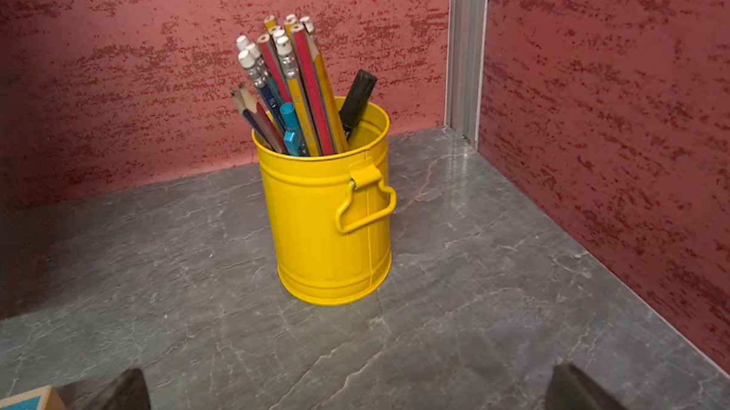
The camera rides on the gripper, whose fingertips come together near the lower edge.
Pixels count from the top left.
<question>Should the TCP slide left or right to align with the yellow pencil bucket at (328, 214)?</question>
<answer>left</answer>
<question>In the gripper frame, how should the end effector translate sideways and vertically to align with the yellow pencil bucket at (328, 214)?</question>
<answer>0.011 metres left; 0.055 metres down</answer>
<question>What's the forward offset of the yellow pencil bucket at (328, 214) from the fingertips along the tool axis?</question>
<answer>~0.154 metres</answer>
